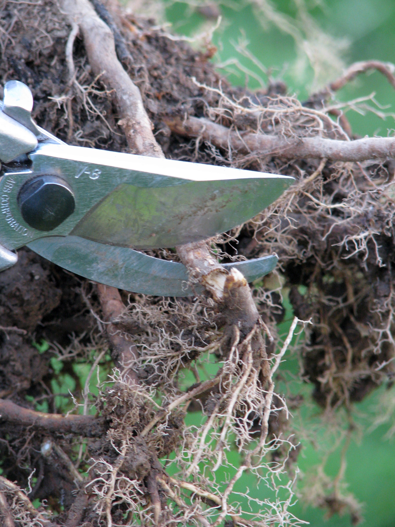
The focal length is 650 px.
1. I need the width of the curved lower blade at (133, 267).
1.1 centimeters.
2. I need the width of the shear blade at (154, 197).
2.1 centimeters.
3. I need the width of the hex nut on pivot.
1.3 centimeters.
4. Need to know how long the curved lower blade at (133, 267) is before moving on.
6.4 centimeters.
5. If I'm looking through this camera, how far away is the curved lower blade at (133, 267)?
17.2 centimeters.
